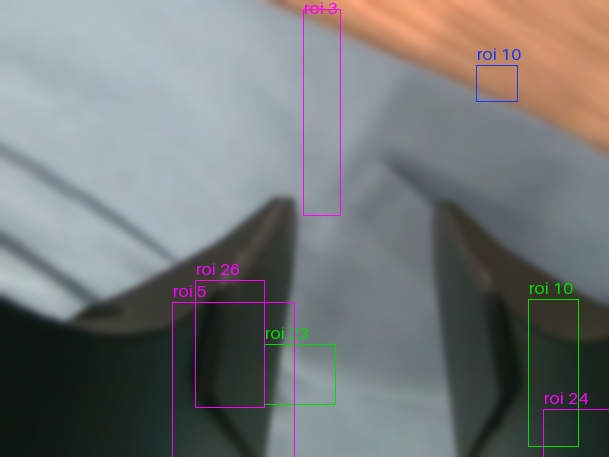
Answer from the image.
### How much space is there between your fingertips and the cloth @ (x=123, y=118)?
4.4 in

